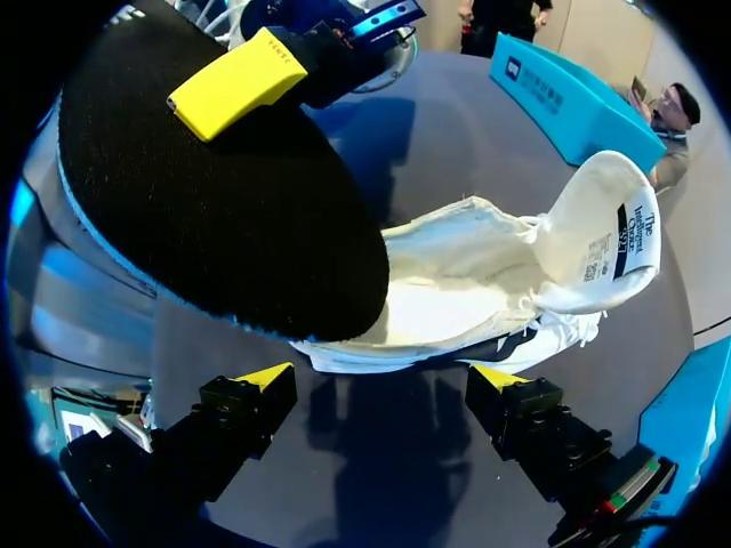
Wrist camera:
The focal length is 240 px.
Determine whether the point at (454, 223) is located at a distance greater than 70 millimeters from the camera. Yes
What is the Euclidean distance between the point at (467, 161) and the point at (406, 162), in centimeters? Roughly 8.3 centimeters in a straight line.
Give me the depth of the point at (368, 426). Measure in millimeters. 174 millimeters from the camera.
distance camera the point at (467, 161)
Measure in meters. 0.273 meters, roughly.
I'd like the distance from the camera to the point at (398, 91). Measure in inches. Looks like 13.9 inches.
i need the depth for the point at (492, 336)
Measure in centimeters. The depth is 10.4 centimeters.
